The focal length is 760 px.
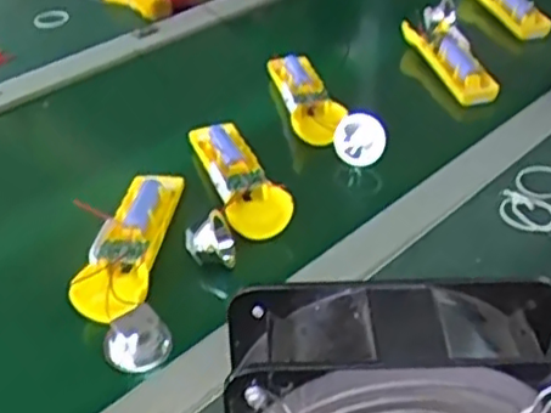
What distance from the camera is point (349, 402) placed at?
0.298m

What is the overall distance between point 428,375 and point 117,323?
0.845 ft

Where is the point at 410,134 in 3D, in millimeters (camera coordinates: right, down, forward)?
(233, -125, 1310)

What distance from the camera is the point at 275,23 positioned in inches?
46.01

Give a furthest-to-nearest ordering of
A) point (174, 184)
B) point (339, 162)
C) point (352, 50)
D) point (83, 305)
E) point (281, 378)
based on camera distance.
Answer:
1. point (352, 50)
2. point (339, 162)
3. point (174, 184)
4. point (83, 305)
5. point (281, 378)

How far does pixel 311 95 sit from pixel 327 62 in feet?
1.738

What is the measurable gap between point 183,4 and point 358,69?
15.92 inches

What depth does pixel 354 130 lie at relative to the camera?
27.83 inches

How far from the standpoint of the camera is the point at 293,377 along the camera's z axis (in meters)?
0.295

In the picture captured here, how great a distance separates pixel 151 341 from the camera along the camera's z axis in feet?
1.641

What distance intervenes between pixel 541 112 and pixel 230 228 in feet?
1.428

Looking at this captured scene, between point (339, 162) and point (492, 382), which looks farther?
point (339, 162)

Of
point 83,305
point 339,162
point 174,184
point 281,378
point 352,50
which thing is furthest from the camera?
point 352,50

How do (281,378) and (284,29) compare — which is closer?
(281,378)

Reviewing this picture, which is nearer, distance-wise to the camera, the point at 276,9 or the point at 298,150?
the point at 298,150

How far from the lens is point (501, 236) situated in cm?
62.4

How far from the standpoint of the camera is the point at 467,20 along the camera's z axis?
1106 mm

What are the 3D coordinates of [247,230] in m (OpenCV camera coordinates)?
(-0.023, 0.019, 0.616)

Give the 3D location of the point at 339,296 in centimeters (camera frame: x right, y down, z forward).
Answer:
(2.8, 4.0, 33.3)

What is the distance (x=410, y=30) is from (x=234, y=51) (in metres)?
0.316

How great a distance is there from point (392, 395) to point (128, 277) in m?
0.303

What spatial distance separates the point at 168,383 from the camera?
0.483 meters

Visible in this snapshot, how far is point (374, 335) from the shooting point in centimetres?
30.3
